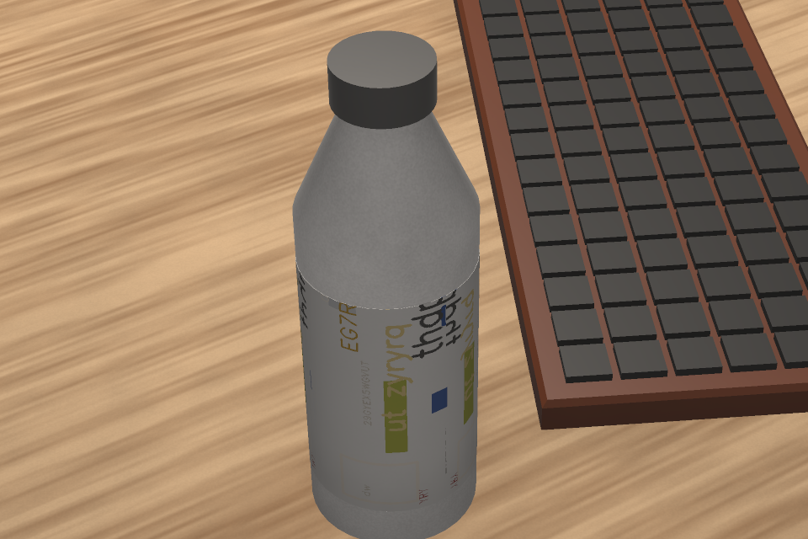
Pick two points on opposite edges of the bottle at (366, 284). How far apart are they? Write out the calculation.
Physical size ≈ 5.3 cm
Endpoints: (297, 284), (478, 284)
Size in the image = 478 - 297 = 181 px
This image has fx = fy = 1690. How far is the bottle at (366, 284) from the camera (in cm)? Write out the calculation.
Depth = focal length · physical size / size in the image = 1690 · 5.3 / 181 = 49.5 cm
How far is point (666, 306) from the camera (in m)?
0.60
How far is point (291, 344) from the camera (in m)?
0.62
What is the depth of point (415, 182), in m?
0.47
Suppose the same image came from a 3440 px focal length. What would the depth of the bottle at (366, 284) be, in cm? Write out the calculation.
Depth = focal length · physical size / size in the image = 3440 · 5.3 / 181 = 100.7 cm
